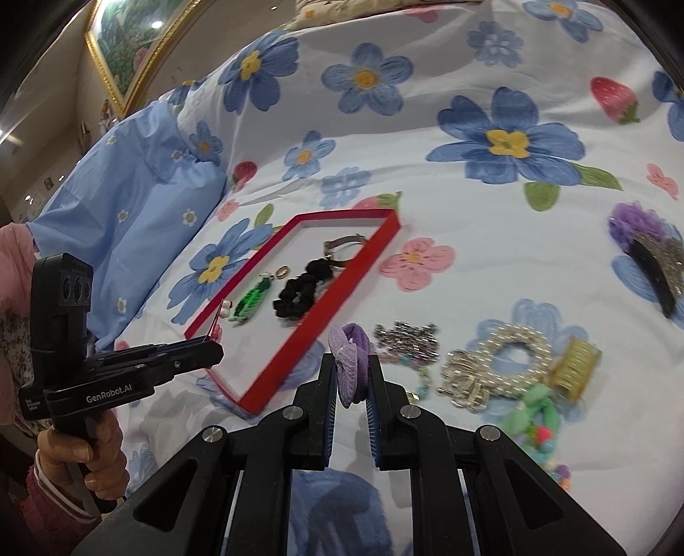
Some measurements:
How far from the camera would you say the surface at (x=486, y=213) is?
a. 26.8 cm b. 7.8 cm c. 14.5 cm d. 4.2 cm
a.

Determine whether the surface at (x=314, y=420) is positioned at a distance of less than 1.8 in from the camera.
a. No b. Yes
a.

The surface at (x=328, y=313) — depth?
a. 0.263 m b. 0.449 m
a.

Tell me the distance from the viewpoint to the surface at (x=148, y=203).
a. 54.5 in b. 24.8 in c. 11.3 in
b.

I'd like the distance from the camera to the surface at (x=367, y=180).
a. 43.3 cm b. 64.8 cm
a.

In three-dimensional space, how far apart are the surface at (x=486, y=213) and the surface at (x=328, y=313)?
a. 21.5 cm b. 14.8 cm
a.

